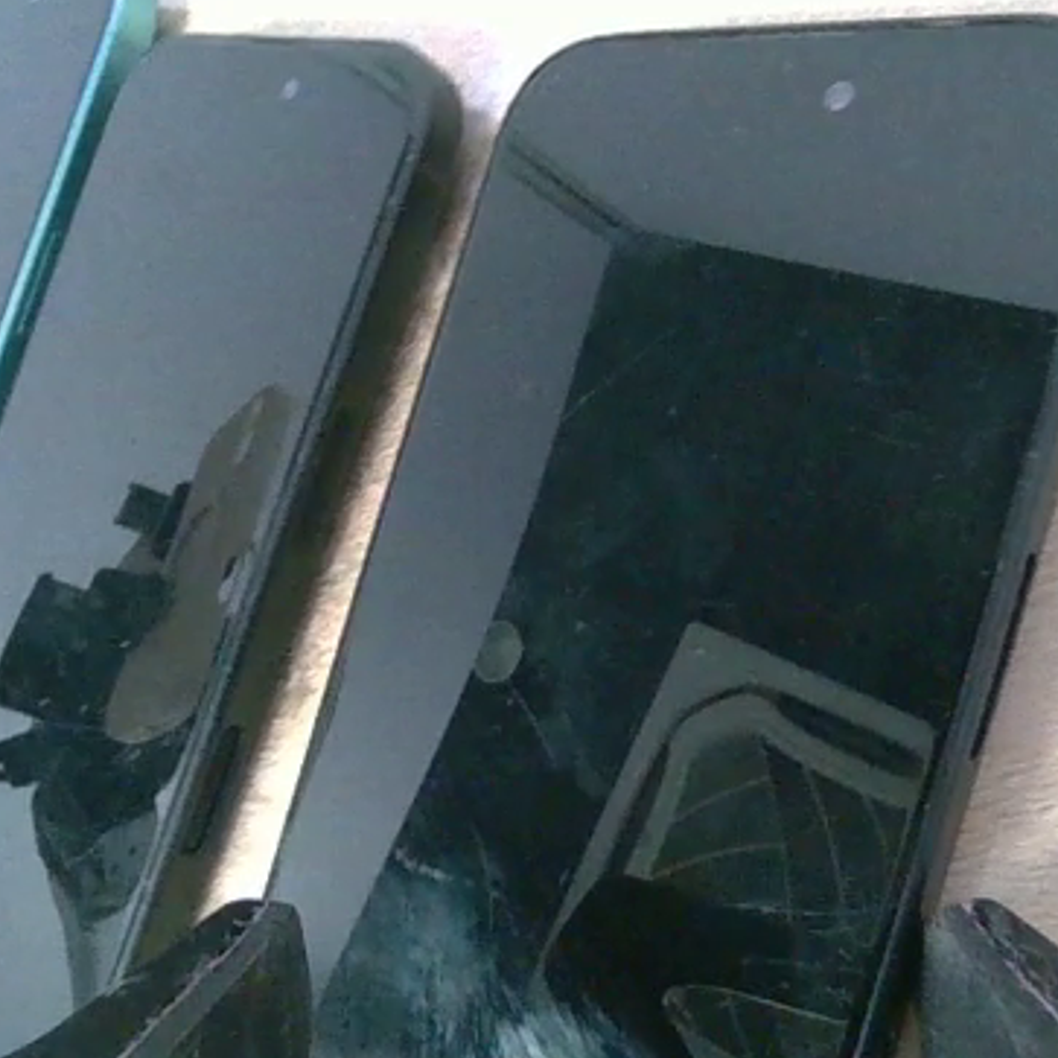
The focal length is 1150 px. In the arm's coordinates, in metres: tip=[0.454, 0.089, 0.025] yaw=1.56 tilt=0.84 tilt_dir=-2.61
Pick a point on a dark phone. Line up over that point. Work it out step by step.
Dark phone: pixel (39, 794)
Going straight down, the gripper lands at: (646, 962)
Error right in the image ≈ -0.095 m
Error up in the image ≈ 0.016 m
Image right, in the arm's axes = (cos(yaw), sin(yaw)) = (cos(1.56), sin(1.56)) = (0.011, 1.000)
Image up, in the arm's axes = (-sin(yaw), cos(yaw)) = (-1.000, 0.011)
Move = error right × image right + error up × image up = -0.095 × (0.011, 1.000) + 0.016 × (-1.000, 0.011) = (-0.017, -0.095) m
Target = tip + move = (0.454, 0.089) + (-0.017, -0.095) = (0.437, -0.006) m
Distance to move = √((-0.017)² + (-0.095)²) = 0.097 m
Lined up before the move (within 0.02 m)? 0.097 ≥ 0.02, so no
